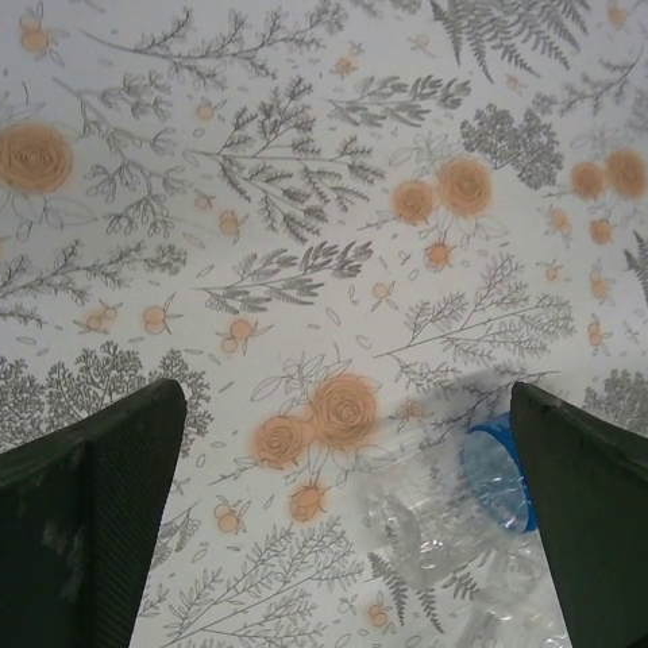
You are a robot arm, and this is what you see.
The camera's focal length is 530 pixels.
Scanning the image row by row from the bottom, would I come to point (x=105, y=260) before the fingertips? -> no
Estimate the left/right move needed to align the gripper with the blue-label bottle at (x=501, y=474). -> 8.9 cm right
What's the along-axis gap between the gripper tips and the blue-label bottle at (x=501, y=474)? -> 4.7 cm
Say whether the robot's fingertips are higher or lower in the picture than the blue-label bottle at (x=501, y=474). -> higher
